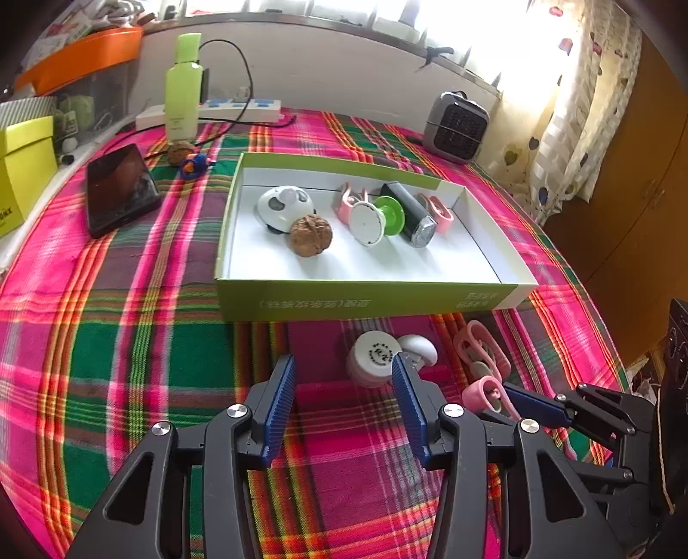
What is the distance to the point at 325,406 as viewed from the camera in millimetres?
124

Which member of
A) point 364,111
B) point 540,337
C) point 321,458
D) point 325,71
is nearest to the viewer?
point 321,458

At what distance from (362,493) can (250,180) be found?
0.245 metres

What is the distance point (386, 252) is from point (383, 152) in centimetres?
23.3

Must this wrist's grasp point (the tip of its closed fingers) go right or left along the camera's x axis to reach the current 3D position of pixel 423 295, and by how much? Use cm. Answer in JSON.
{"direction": "right", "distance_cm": 4.7}

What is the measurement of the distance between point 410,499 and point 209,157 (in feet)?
1.131

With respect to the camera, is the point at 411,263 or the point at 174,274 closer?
the point at 174,274

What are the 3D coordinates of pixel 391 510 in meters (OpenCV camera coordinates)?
(0.023, 0.106, 0.096)

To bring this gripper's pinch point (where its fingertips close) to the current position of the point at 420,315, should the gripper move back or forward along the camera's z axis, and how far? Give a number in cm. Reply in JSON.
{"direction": "forward", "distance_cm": 4.5}

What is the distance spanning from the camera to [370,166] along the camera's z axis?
8.98 inches

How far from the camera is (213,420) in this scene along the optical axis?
72 millimetres

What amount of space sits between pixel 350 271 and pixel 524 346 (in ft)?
0.532

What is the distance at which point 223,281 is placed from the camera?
10.9 cm

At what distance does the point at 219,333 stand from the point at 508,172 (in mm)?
840

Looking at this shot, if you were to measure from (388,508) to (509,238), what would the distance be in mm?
335

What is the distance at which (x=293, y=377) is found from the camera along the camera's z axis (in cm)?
11.3

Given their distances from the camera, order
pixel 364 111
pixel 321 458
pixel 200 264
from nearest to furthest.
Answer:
pixel 321 458 → pixel 200 264 → pixel 364 111

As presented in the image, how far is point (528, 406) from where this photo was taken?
0.407ft

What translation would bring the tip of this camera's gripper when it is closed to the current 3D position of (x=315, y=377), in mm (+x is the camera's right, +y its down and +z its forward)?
(-14, 9, 2)

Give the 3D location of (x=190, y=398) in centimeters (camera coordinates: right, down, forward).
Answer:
(-7.6, 5.2, 10.7)

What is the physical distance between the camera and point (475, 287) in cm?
15.8

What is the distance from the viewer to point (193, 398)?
0.354ft

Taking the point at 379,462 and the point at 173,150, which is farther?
the point at 173,150

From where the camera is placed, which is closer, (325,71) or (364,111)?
(325,71)

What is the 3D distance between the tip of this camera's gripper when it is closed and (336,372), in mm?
11

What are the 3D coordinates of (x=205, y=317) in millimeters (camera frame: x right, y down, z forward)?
(-78, 14, 135)

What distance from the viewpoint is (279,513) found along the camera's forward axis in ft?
0.279
